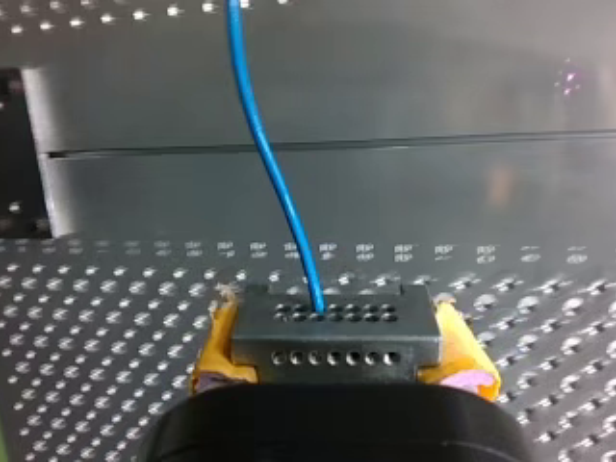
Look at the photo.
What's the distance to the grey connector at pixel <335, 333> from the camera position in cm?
11.7 cm
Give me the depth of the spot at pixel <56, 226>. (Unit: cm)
35.5 cm
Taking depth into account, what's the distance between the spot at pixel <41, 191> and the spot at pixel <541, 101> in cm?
27.8 cm
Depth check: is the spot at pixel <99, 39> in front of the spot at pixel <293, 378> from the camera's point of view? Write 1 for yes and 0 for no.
0
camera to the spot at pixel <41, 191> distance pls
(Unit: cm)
34.8 cm
